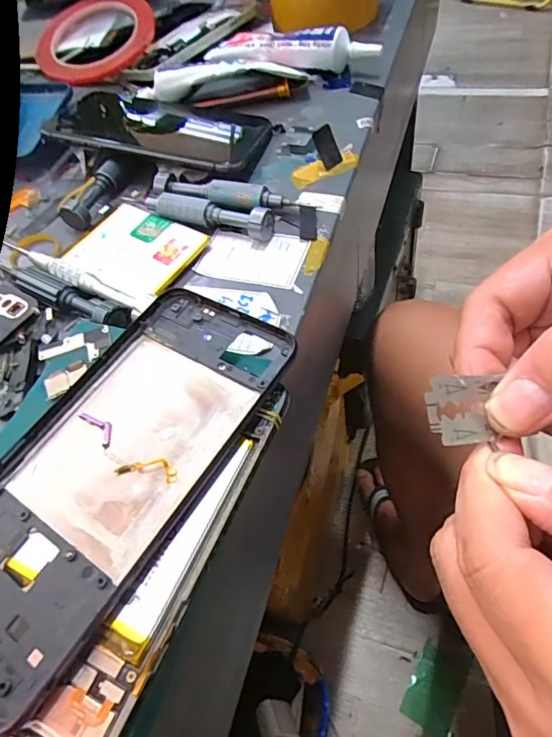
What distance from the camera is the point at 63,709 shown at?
5.39 inches

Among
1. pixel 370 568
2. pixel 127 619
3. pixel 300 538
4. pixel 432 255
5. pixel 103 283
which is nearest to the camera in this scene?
pixel 127 619

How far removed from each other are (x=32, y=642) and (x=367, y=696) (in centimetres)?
76.0

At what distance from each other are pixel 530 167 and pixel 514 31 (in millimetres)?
963

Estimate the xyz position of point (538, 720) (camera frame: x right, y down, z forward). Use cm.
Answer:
(6.8, 9.1, 12.3)

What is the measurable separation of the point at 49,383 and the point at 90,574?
9.2 centimetres

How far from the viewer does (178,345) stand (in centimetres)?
20.5

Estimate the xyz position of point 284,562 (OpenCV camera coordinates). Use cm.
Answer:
(1.0, 24.0, 59.2)

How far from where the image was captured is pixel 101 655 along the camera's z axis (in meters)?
0.144

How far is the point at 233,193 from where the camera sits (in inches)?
11.21

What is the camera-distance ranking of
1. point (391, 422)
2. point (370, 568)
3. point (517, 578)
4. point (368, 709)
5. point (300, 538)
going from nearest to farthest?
point (517, 578), point (391, 422), point (300, 538), point (368, 709), point (370, 568)

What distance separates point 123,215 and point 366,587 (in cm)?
74.8

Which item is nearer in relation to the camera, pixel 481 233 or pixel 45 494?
pixel 45 494

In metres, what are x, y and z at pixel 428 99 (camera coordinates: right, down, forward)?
(0.539, -0.949, 1.683)

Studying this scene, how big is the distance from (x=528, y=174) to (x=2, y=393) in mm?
1539

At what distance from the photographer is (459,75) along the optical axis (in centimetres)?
183.2

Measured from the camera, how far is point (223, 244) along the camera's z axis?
11.03 inches

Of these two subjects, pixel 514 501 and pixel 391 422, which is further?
pixel 391 422

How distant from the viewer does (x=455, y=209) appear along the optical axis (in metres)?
1.342

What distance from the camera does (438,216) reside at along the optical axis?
4.398ft

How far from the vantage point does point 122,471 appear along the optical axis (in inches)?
6.85

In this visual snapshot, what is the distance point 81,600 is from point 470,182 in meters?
1.539

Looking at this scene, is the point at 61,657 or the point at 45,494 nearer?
the point at 61,657
